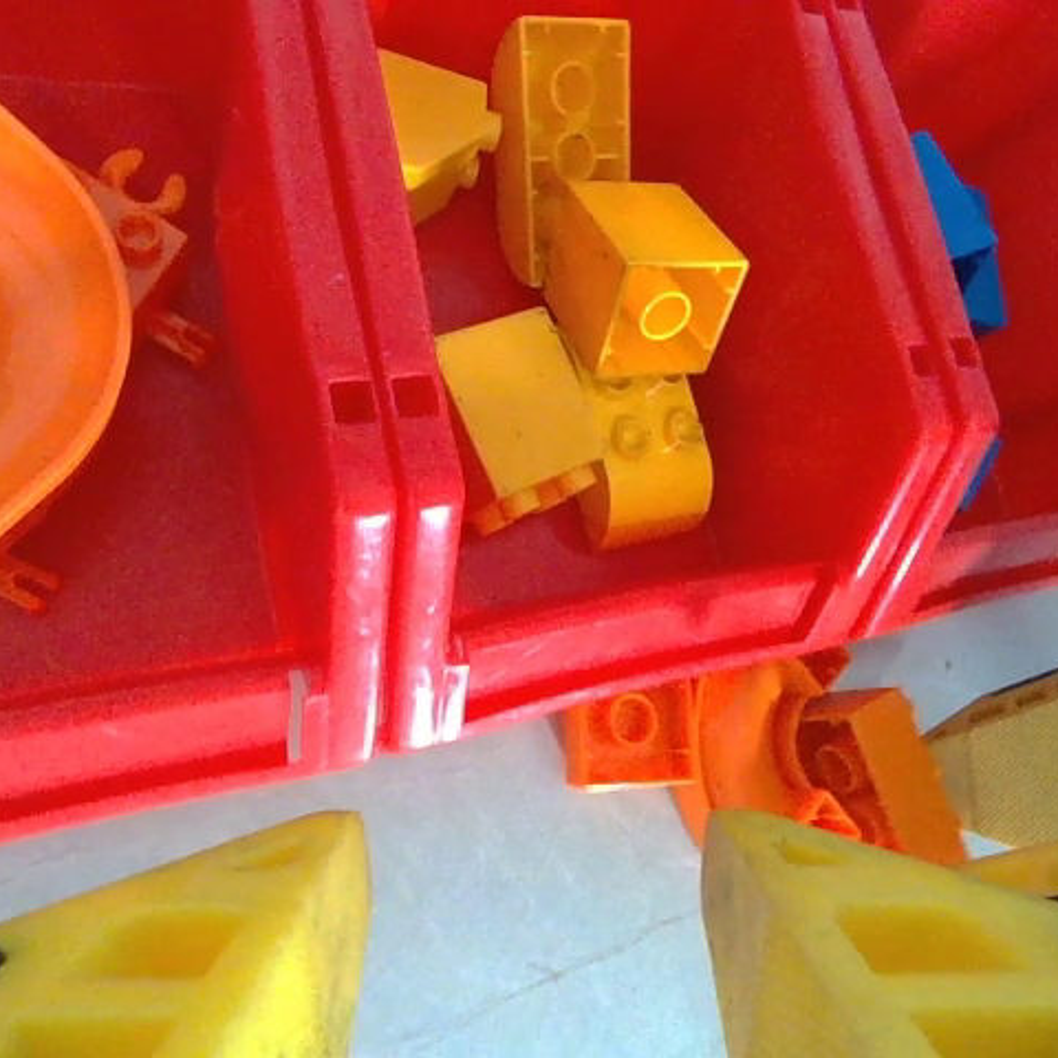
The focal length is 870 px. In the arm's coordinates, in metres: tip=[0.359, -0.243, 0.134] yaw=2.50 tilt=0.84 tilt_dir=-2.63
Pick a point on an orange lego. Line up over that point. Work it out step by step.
Orange lego: pixel (860, 743)
Where the gripper would land: (326, 825)
Gap right in the image ≈ 0.123 m
Gap up in the image ≈ 0.017 m
Image right, in the arm's axes = (cos(yaw), sin(yaw)) = (cos(2.50), sin(2.50)) = (-0.801, 0.598)
Image up, in the arm's axes = (-sin(yaw), cos(yaw)) = (-0.598, -0.801)
Move = gap right × image right + gap up × image up = 0.123 × (-0.801, 0.598) + 0.017 × (-0.598, -0.801) = (-0.109, 0.060) m
New position = tip + move = (0.359, -0.243) + (-0.109, 0.060) = (0.250, -0.183) m
Distance to move = √((-0.109)² + 0.060²) = 0.124 m
Lined up already (within 0.02 m)? 0.124 ≥ 0.02, so no
